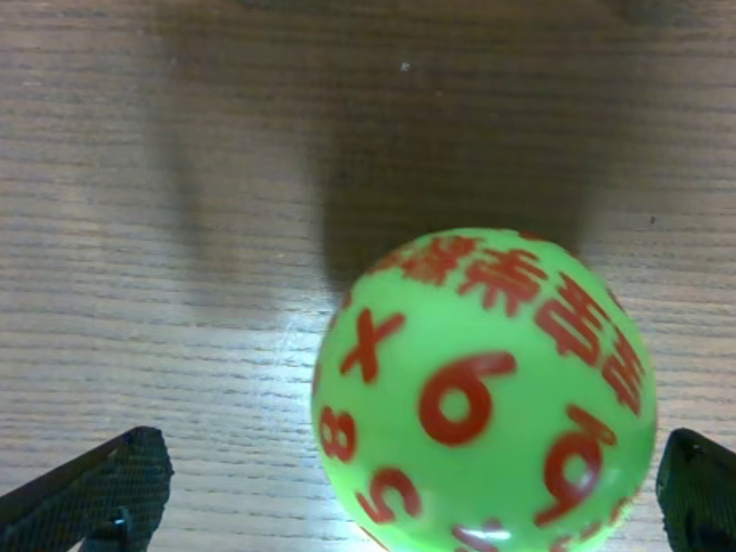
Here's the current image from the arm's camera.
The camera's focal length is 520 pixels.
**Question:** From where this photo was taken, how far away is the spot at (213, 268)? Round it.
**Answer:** Around 14 centimetres.

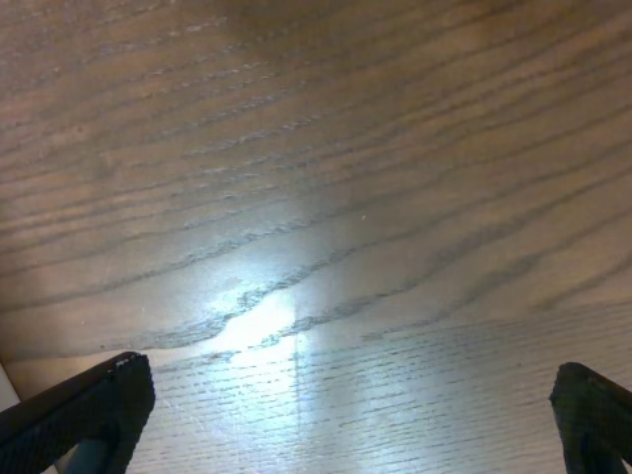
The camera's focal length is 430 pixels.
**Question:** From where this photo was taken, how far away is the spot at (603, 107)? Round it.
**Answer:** Around 16 centimetres.

